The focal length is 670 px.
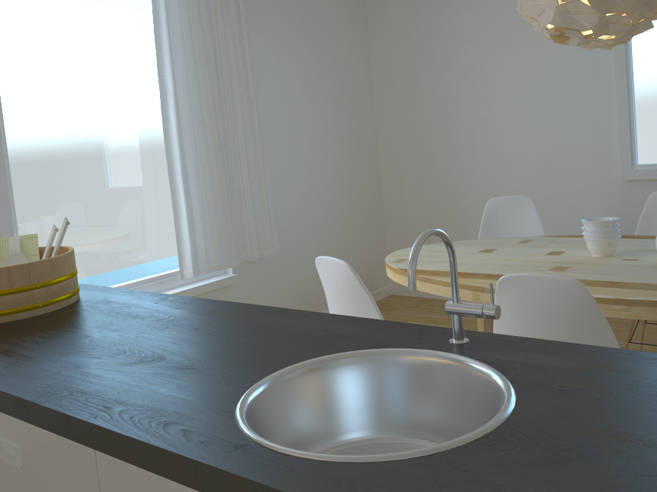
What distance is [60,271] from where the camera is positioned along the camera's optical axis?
5.84 feet

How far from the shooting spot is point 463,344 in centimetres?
119

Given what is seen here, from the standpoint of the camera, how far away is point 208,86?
3857 millimetres

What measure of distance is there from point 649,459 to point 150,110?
3486mm

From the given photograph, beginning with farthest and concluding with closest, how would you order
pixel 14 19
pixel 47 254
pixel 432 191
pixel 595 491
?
pixel 432 191 > pixel 14 19 > pixel 47 254 > pixel 595 491

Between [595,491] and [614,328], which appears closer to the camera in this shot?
[595,491]

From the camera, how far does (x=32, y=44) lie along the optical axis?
324cm

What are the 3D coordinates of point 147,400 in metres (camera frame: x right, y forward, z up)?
(-0.28, 1.07, -0.24)

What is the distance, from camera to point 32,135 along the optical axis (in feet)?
10.7

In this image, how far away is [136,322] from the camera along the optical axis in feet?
5.12

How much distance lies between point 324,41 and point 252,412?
165 inches

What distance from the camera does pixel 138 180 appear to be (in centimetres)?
375

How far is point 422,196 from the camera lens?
5.21 meters

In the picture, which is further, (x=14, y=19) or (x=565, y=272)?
(x=14, y=19)

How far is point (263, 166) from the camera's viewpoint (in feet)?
14.0

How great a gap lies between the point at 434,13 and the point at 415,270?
4.21m

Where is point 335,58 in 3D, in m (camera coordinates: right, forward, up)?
(0.05, 4.92, 1.41)

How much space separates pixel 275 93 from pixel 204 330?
3.24 metres

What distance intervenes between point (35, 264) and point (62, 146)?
1871mm

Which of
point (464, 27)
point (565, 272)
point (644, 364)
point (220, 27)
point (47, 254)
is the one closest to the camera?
point (644, 364)

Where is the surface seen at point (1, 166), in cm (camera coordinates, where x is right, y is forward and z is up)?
(-154, 312, 38)

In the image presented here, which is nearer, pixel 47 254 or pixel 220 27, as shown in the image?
pixel 47 254

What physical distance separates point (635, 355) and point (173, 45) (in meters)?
3.28
